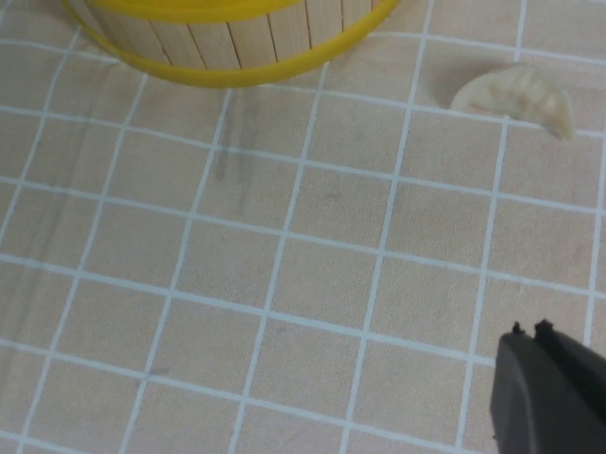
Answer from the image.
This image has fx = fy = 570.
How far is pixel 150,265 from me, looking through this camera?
It's about 288 mm away.
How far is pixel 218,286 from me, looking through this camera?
It's about 281 mm away.
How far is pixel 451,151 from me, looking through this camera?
It's about 291 mm away.
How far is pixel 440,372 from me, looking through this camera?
It's about 258 mm away.
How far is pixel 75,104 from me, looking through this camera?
It's about 320 mm away.
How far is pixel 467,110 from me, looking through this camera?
It's about 298 mm away.
